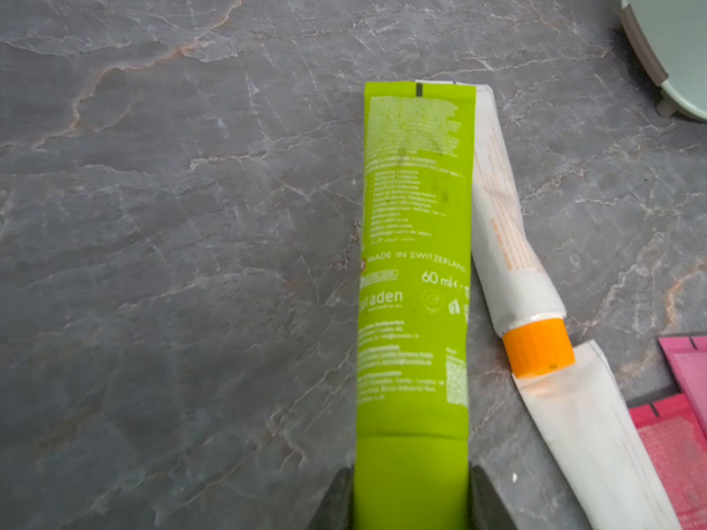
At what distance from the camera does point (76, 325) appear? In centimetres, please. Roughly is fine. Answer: ~15 cm.
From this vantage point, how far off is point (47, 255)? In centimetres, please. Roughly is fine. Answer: ~16 cm.
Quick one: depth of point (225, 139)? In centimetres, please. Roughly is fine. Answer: ~19 cm.
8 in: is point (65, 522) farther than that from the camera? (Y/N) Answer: N.
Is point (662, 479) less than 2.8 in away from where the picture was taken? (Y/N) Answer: N.
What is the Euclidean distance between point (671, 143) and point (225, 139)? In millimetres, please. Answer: ~315 mm.
